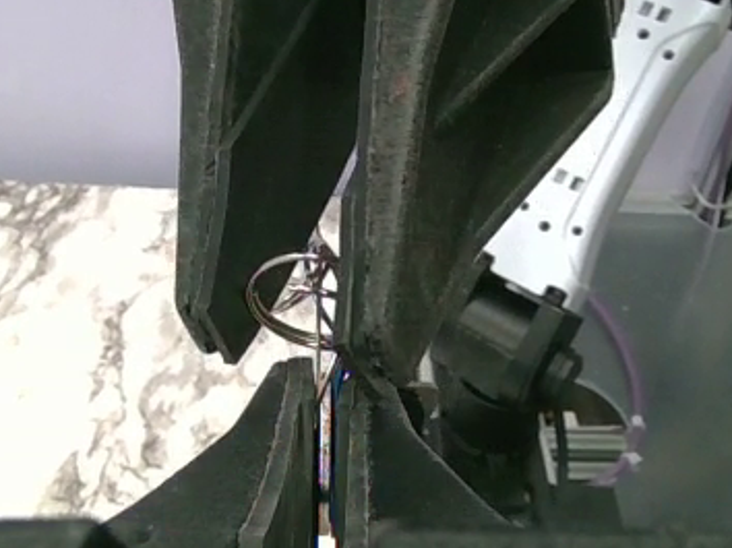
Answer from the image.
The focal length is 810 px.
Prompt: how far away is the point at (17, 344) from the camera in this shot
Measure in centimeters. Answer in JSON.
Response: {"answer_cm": 61.0}

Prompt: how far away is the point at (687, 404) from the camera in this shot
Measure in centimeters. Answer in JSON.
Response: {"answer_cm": 60.9}

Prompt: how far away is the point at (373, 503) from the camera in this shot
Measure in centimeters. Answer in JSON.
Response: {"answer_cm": 8.2}

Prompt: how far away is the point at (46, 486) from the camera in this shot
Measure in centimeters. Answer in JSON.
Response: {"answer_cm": 52.3}

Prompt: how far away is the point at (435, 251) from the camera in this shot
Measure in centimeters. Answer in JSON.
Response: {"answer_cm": 12.3}

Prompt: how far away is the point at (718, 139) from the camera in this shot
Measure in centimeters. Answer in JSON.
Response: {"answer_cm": 74.3}

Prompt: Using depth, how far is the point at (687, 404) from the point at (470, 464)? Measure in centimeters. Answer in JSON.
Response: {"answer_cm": 18.5}

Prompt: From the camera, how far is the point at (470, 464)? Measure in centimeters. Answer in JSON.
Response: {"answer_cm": 54.9}

